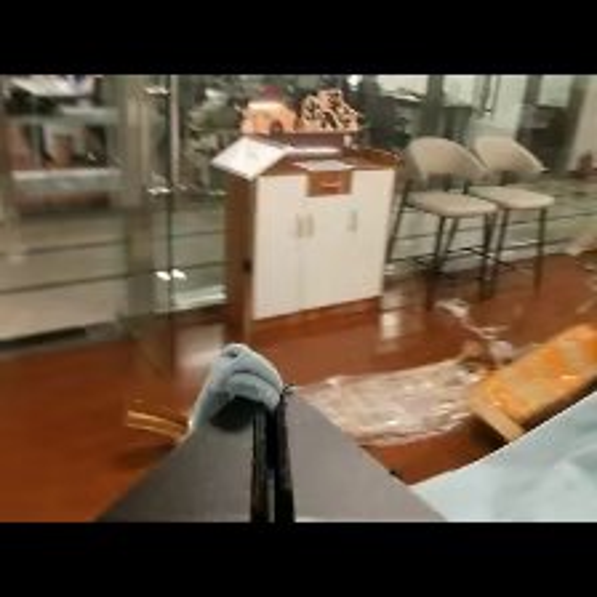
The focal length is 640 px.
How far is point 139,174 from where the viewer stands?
168.6cm

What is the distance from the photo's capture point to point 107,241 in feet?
5.94

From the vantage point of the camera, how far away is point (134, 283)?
5.878 feet

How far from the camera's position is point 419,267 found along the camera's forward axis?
7.616 feet

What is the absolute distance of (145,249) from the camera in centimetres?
175.7

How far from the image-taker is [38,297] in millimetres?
1765
